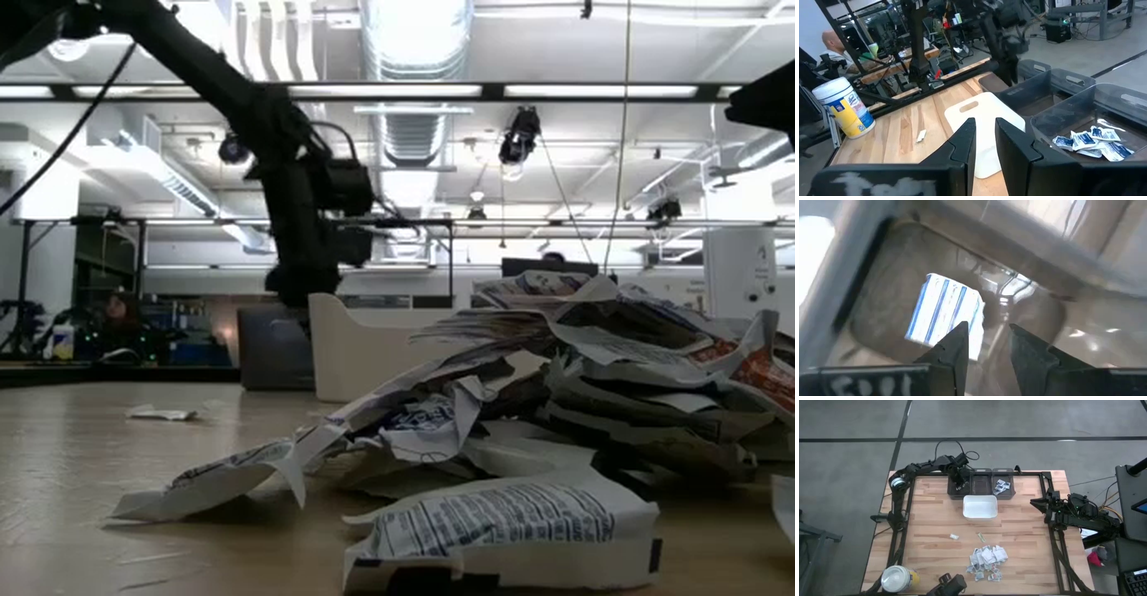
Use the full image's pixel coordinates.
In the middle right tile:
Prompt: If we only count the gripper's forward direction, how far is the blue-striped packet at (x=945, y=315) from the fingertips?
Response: 3.8 centimetres

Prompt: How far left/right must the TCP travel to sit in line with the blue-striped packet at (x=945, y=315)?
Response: left 3.5 centimetres

